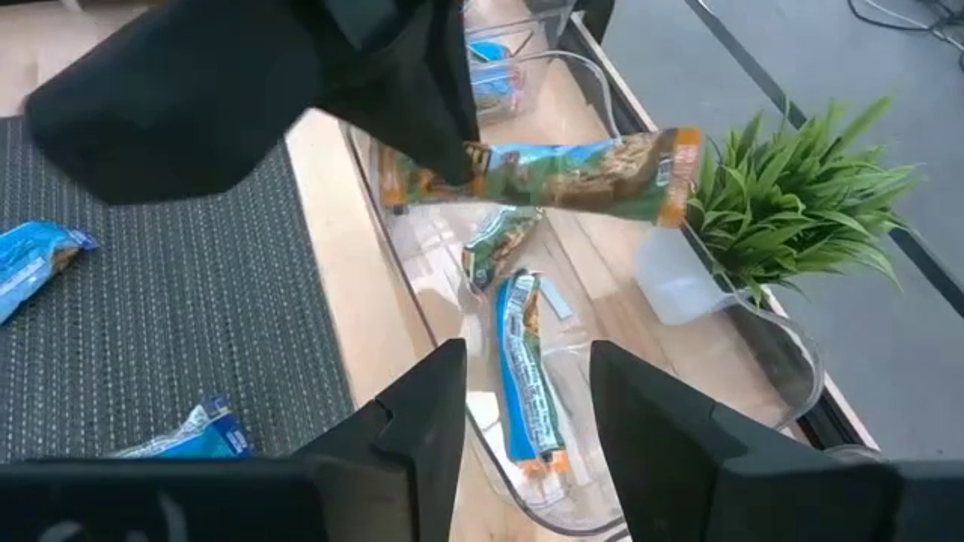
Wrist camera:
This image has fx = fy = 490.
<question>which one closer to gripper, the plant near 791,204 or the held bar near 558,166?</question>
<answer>the held bar</answer>
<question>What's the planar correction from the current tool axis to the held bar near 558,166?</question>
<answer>1.9 cm to the right, then 2.7 cm up</answer>
